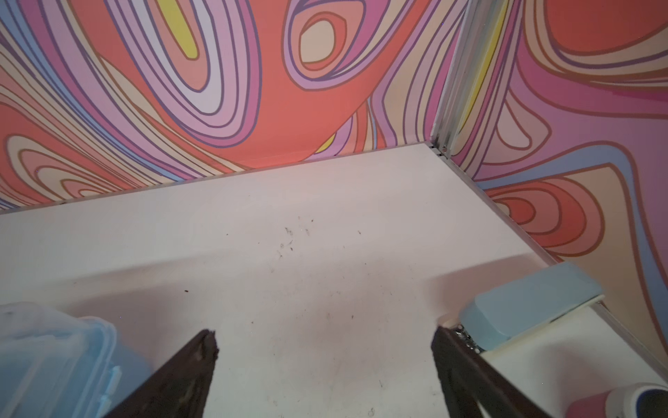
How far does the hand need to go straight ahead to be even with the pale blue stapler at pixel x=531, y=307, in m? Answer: Around 0.074 m.
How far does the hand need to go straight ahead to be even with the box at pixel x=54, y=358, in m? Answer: Around 0.038 m.
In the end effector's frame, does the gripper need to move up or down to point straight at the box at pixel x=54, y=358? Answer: Down.
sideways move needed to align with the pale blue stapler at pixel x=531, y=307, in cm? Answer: Right 17.6 cm.
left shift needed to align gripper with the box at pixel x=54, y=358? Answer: Yes.
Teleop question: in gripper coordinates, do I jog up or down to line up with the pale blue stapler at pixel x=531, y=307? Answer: Down.
